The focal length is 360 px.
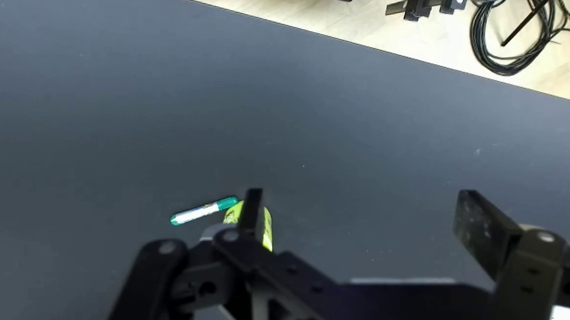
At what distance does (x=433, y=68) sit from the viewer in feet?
1.867

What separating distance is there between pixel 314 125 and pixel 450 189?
280mm

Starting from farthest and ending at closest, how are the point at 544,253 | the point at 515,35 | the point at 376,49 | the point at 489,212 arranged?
the point at 515,35 → the point at 376,49 → the point at 489,212 → the point at 544,253

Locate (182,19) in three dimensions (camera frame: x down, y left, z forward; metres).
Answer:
(-0.208, 0.152, 0.534)

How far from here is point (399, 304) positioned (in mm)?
87

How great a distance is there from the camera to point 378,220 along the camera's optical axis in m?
0.660

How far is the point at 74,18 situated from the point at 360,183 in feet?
1.683

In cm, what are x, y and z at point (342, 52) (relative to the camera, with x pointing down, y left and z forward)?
(-16.8, -9.0, 55.6)

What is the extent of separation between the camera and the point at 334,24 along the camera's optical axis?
4.333ft

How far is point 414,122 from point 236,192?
32.8cm

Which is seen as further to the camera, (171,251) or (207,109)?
(207,109)

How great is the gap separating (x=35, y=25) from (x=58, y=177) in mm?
240

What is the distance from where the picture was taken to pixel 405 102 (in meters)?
0.585

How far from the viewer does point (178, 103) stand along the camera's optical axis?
574mm

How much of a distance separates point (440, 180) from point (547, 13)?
1163 millimetres

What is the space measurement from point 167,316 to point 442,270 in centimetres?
73.1

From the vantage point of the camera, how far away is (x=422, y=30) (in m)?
1.340

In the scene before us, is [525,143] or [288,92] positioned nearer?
[288,92]

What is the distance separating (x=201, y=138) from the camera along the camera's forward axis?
23.38 inches

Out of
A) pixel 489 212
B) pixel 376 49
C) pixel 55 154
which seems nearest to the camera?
pixel 489 212

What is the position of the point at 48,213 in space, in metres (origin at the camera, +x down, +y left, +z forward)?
(0.094, 0.413, 0.638)

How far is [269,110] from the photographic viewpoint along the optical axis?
1.913ft

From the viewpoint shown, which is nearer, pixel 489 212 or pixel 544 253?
pixel 544 253
